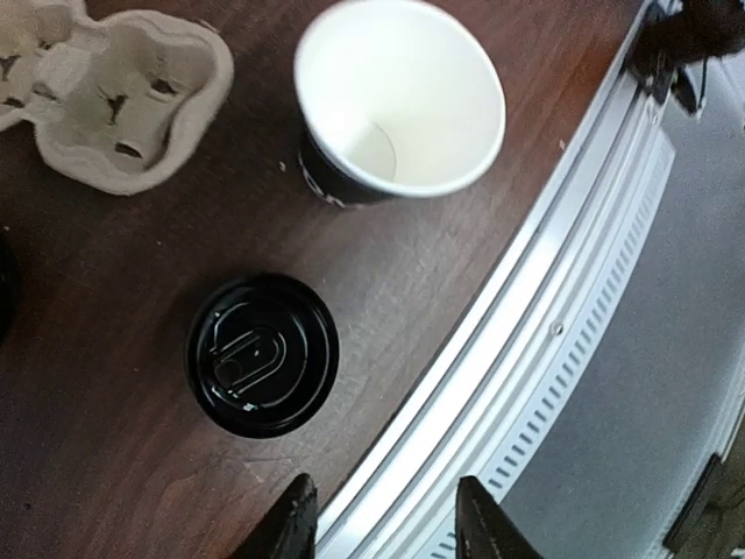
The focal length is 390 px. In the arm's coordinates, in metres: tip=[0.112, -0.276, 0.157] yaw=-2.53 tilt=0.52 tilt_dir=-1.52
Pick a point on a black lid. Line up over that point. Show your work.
Black lid: at (262, 348)
Going straight down, the gripper lands at: (321, 386)
Gap right in the image: about -0.033 m
Gap up in the image: about 0.022 m
Image right, in the arm's axes = (cos(yaw), sin(yaw)) = (cos(-2.53), sin(-2.53)) = (-0.819, -0.574)
Image up, in the arm's axes = (-sin(yaw), cos(yaw)) = (0.574, -0.819)
Move = gap right * image right + gap up * image up = -0.033 * (-0.819, -0.574) + 0.022 * (0.574, -0.819) = (0.040, 0.001) m
Target = tip + move = (0.112, -0.276) + (0.040, 0.001) = (0.152, -0.275) m
Distance to move = sqrt(0.040^2 + 0.001^2) = 0.040 m
Already lined up (within 0.02 m)? 0.040 >= 0.02, so no
